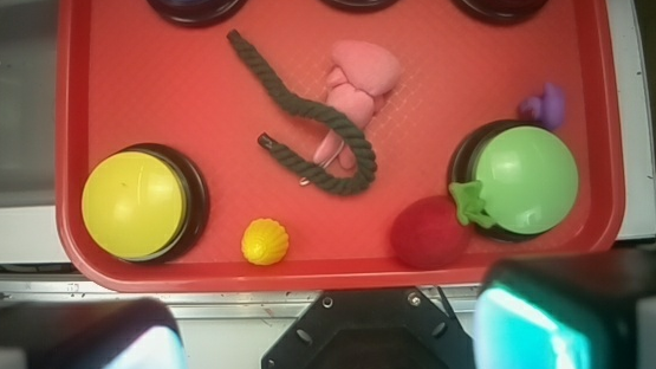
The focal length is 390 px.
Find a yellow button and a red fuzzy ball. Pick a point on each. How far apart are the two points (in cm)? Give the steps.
Yellow button: at (132, 204), depth ≈ 25.2 cm
Red fuzzy ball: at (432, 231), depth ≈ 26.3 cm
Gap across the image ≈ 19.9 cm
Depth gap = 26.3 − 25.2 = 1.1 cm
Distance = √(gap across the image² + depth gap²) = √(19.9² + 1.1²) = 19.9 cm
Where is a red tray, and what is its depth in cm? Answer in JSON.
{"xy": [105, 84], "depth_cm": 28.9}
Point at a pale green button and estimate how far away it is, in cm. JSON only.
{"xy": [530, 177], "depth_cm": 25.6}
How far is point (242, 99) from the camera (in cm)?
29.0
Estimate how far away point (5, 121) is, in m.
0.30
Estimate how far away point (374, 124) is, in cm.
29.0
